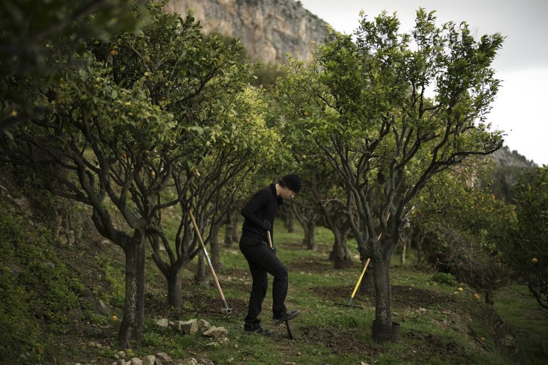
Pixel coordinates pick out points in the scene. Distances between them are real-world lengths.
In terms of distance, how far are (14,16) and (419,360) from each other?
7.93 metres

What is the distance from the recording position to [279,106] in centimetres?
2058

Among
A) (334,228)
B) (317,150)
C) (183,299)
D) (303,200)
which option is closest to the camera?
(183,299)

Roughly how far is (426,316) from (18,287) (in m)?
8.94

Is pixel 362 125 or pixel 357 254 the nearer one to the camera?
pixel 362 125

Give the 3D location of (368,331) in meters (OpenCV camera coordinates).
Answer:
(1.88, 2.96, 9.38)

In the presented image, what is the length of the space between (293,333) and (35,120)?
581 centimetres

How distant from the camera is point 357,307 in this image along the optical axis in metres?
12.2

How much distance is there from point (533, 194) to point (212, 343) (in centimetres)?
939

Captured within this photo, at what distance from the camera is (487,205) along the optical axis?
52.7 feet

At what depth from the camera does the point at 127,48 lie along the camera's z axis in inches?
313

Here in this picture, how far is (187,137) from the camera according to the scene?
760cm

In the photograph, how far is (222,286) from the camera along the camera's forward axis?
13961 millimetres

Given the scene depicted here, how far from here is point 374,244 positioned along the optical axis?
363 inches

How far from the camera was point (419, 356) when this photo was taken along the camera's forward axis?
8.41 m

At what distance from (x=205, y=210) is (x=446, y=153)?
19.1 feet

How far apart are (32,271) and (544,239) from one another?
39.2 ft

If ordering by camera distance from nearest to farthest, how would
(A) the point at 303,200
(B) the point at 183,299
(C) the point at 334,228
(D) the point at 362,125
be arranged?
(D) the point at 362,125 → (B) the point at 183,299 → (C) the point at 334,228 → (A) the point at 303,200

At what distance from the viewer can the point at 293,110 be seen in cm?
1366

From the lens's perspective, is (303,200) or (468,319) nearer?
(468,319)

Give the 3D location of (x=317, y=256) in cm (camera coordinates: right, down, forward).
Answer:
(227, 384, 2448)

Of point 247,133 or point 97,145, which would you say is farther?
point 247,133

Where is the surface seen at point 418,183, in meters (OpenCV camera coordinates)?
(2.73, 0.02, 8.91)
